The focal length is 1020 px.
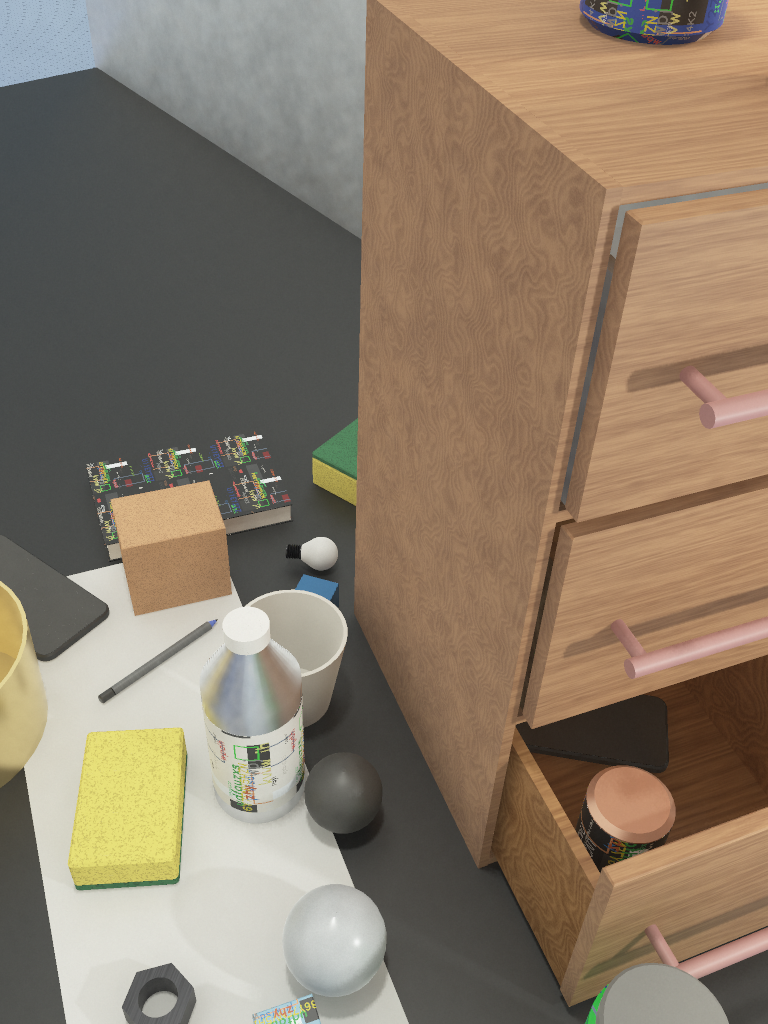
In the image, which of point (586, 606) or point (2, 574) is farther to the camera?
point (2, 574)

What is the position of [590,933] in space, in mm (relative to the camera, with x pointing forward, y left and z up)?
(591, -120, -244)

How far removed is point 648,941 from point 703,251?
16.83 inches

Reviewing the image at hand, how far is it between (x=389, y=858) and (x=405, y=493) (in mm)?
264

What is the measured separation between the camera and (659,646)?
598 millimetres

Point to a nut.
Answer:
(156, 984)

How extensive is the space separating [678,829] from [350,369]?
64.6cm

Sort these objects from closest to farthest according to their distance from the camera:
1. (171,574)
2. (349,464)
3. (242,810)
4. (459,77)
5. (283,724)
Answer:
(459,77), (283,724), (242,810), (171,574), (349,464)

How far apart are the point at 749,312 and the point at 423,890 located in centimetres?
46.4

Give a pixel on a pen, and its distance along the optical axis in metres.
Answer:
(155, 661), 0.849 metres

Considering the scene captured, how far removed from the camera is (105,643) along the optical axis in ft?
2.86

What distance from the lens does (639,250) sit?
397 millimetres

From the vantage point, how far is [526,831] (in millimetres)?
658

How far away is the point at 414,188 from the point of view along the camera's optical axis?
0.56 meters

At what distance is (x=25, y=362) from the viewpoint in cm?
117.6

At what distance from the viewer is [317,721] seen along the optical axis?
2.686 ft

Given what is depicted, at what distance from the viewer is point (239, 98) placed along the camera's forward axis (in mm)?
1536

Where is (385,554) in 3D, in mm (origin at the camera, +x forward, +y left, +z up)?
(773, -1, -32)
